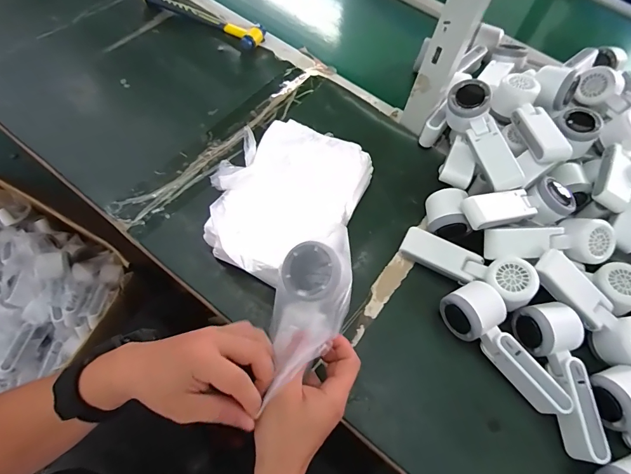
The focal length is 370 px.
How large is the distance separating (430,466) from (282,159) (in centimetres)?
39.3

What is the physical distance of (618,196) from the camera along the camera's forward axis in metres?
0.495

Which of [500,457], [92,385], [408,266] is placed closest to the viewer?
[92,385]

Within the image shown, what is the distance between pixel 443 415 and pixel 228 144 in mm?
464

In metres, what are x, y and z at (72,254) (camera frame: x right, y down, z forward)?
(-0.553, 0.040, 0.848)

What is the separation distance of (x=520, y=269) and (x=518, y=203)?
9.0cm

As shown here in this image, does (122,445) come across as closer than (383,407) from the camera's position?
No

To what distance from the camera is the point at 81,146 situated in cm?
55.0

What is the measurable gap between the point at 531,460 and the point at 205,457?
1.366ft

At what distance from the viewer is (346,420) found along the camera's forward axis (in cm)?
41.2

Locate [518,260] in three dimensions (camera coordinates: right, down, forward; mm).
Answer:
(248, 28, 456)

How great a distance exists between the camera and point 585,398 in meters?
0.404

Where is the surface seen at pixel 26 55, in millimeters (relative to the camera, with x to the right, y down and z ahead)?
(-484, -304, 626)

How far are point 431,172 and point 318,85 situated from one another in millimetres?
242

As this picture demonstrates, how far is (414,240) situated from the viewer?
0.501 metres

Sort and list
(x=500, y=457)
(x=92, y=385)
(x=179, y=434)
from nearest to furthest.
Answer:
(x=92, y=385) < (x=500, y=457) < (x=179, y=434)

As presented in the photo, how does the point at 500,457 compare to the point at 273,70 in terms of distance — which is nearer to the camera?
the point at 500,457

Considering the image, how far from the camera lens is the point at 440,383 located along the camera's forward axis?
44.3 cm

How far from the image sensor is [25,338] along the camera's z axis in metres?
0.723

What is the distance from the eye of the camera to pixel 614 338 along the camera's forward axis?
17.18 inches

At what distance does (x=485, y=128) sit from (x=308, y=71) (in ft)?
1.048

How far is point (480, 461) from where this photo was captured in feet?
1.333

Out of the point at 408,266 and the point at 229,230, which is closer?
the point at 229,230
